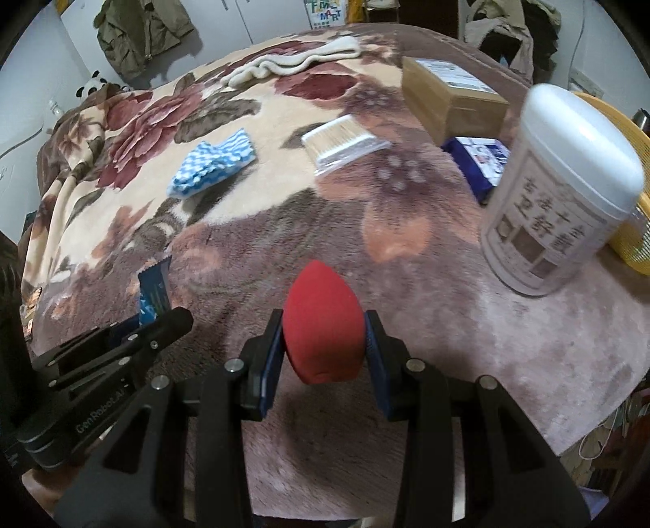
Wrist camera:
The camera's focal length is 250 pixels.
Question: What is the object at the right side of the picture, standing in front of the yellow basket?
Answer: A white plastic jar with a lid

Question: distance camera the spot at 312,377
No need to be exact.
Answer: About 0.09 m from the camera.

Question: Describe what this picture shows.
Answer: A black gripper has a red teardrop-shaped sponge between its jaws above a floral blanket, on which lie a pack of cotton swabs, a blue checkered item, small boxes, a white jar and a yellow basket.

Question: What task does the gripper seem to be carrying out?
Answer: Gripping a small item

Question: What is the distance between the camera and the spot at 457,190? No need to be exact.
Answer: It's about 0.22 m away.

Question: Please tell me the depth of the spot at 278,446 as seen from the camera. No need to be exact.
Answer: About 0.14 m.

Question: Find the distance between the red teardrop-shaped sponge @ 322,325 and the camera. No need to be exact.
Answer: Roughly 0.10 m.

